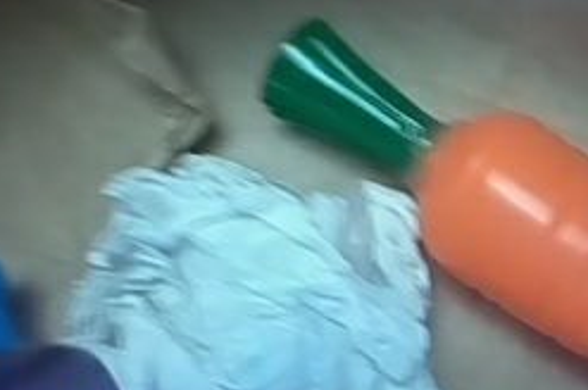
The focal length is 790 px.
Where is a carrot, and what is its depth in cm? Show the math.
Position in the image: (524, 215)
Endpoints: (474, 287), (568, 146)
Size in the image = √((568 - 474)² + (287 - 146)²) = 169 px
True size ≈ 2.7 cm
Distance from the camera = focal length × true size / size in the image = 790 × 2.7 / 169 = 12.6 cm
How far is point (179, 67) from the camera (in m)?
0.151
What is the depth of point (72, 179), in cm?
14.7
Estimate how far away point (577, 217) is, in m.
0.119
